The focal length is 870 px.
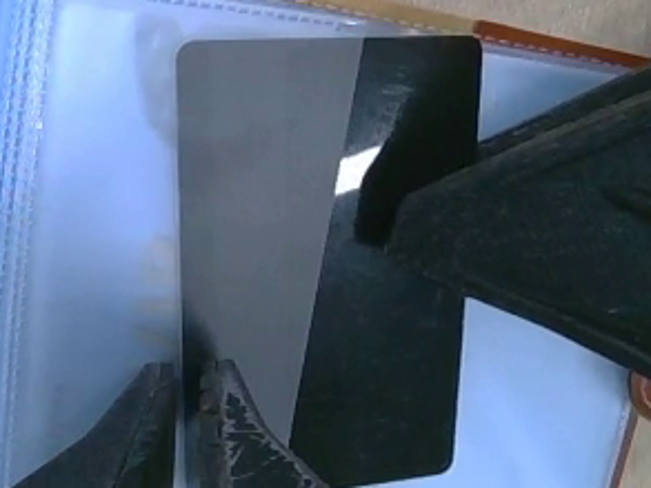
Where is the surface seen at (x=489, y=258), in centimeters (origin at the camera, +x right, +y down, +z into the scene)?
(2.5, 0.2, 13.9)

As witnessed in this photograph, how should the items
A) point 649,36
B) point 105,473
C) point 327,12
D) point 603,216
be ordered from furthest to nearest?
1. point 649,36
2. point 327,12
3. point 603,216
4. point 105,473

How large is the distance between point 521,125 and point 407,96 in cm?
2.4

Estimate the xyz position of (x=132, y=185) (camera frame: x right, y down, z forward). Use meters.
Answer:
(-0.032, -0.010, 0.140)

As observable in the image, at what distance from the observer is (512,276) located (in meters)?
0.139

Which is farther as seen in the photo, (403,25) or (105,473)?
(403,25)

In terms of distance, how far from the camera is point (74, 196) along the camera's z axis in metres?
0.137

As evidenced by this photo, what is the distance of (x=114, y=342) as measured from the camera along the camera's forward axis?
14.5cm

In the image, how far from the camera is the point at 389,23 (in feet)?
0.520

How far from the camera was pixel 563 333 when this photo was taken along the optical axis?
0.457 ft

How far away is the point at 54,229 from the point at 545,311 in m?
0.079

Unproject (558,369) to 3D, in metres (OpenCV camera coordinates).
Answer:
(0.048, 0.026, 0.187)

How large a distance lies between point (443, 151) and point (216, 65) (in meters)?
0.044

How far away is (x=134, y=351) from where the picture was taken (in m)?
0.147

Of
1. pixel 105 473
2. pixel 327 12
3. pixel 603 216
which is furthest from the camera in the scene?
pixel 327 12

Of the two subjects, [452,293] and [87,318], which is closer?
[87,318]

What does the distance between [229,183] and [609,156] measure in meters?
0.059

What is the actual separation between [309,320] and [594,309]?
4.8cm

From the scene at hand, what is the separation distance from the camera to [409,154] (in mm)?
155

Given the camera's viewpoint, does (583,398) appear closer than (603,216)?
No

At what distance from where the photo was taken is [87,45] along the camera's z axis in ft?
0.432

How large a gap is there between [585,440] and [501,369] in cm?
3.1

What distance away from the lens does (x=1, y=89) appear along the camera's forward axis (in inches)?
5.09
